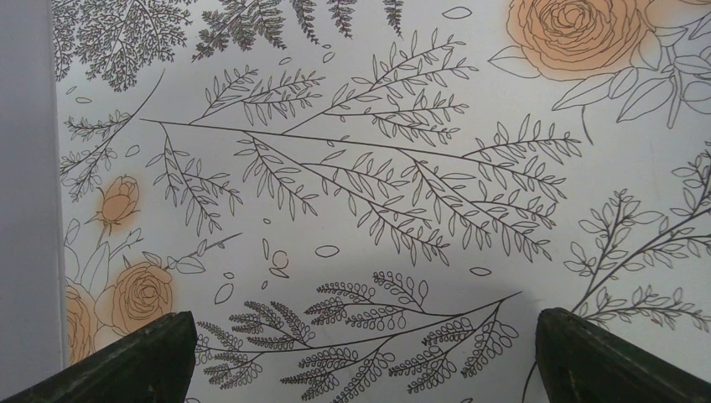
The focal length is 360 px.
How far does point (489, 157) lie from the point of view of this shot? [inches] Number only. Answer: 4.3
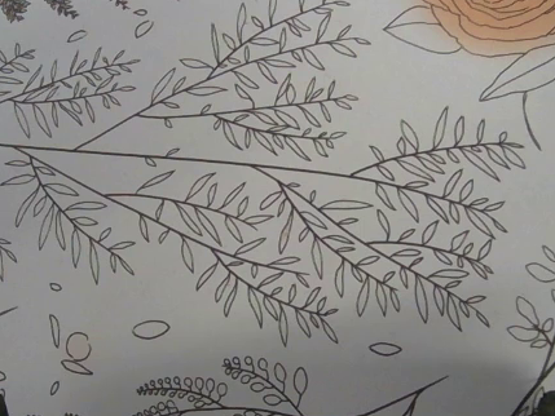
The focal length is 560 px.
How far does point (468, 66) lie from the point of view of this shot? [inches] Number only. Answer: 4.5
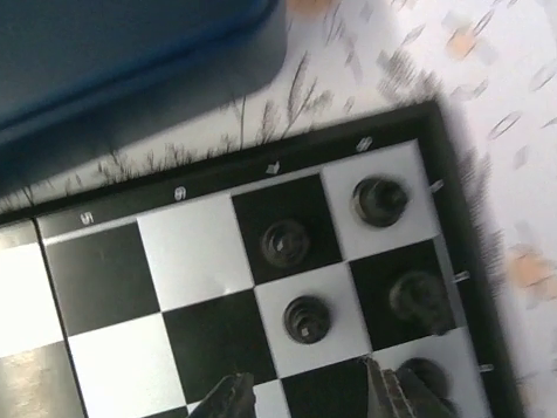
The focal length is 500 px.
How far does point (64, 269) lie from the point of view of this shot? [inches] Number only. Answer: 6.7
